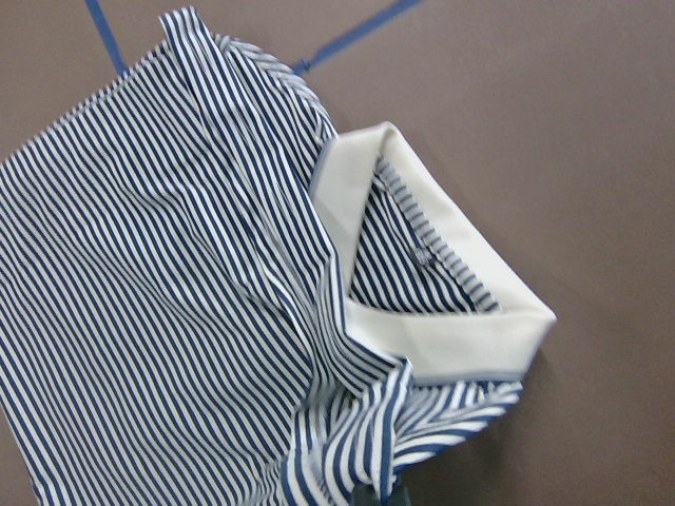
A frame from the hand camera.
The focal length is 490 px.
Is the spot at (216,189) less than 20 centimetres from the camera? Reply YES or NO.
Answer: NO
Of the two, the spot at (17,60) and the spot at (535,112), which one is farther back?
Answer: the spot at (17,60)
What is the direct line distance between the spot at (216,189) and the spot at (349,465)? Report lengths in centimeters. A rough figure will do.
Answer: 22 centimetres
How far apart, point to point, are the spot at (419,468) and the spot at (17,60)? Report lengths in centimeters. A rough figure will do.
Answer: 44 centimetres
